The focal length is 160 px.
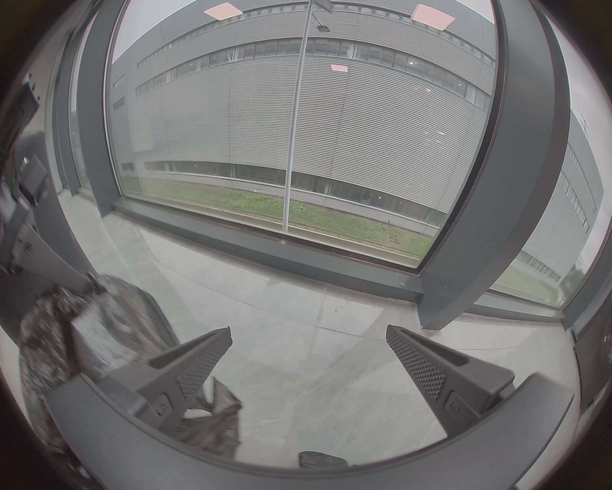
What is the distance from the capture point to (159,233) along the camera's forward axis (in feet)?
1.56

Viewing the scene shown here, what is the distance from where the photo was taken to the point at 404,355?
0.07 m

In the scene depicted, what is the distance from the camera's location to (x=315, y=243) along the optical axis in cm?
45.5

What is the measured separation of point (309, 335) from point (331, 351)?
2.05 inches

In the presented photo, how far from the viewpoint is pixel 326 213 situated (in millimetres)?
410

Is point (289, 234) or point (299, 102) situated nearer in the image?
point (299, 102)

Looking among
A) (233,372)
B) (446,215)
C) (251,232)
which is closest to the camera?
(233,372)

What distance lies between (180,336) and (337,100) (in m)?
0.56

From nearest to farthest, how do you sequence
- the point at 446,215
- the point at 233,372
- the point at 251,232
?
the point at 233,372 → the point at 446,215 → the point at 251,232

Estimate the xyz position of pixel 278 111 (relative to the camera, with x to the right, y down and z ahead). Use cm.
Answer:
(-5.8, -29.0, 29.4)

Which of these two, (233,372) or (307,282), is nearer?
(233,372)

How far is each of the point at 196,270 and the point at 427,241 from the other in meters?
0.62

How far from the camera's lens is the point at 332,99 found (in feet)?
0.85

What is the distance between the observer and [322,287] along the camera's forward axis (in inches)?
15.97

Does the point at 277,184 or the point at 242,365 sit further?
the point at 277,184

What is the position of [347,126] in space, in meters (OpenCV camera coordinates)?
(0.085, -0.241, 0.284)

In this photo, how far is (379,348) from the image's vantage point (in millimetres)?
295

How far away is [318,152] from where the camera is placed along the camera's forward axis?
1.085 ft

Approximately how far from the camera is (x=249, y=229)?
1.560 feet

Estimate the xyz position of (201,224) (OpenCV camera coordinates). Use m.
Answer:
(-0.335, -0.069, 0.475)

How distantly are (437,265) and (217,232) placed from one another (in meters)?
0.61

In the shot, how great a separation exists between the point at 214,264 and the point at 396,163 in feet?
1.67

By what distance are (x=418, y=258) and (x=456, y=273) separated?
0.457ft
